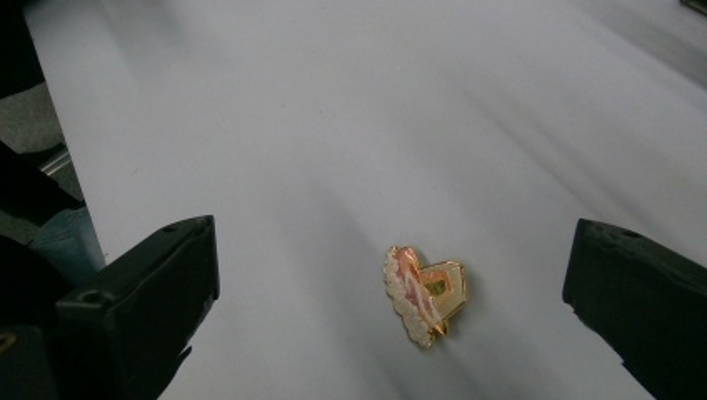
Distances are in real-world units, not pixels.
spatial distance the spot at pixel (676, 310) to the spot at pixel (244, 60) = 0.216 m.
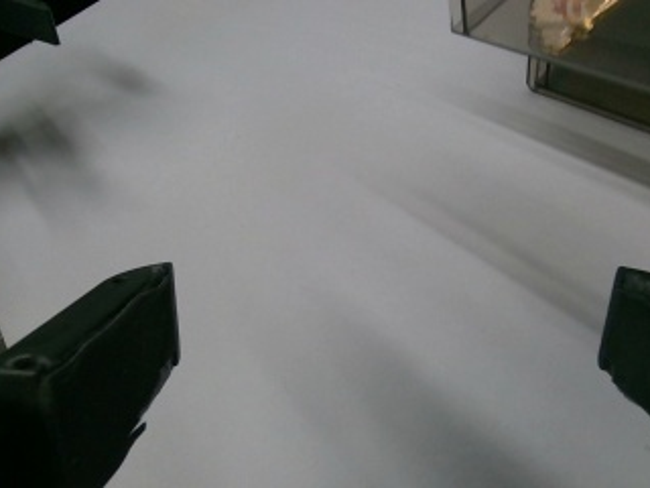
spatial distance the spot at pixel (451, 167) to the spot at pixel (386, 165) = 0.034 m.
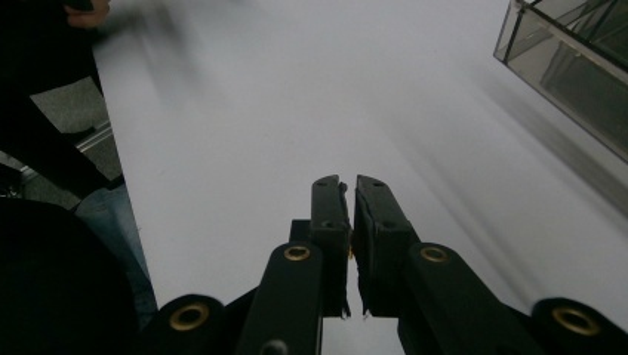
spatial distance the spot at pixel (144, 309) to the spot at pixel (310, 34) = 0.324 m.
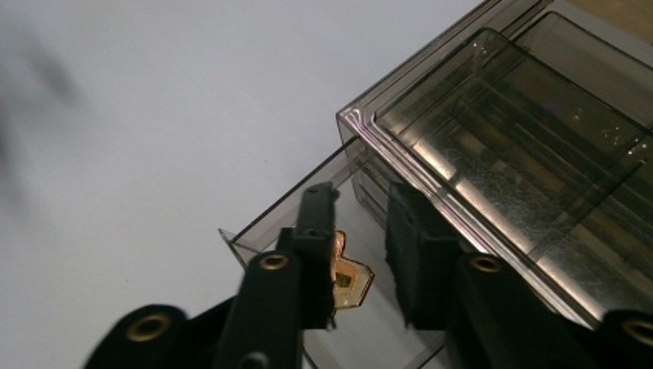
spatial distance the spot at pixel (262, 31) to the spot at pixel (196, 200) = 0.156 m.
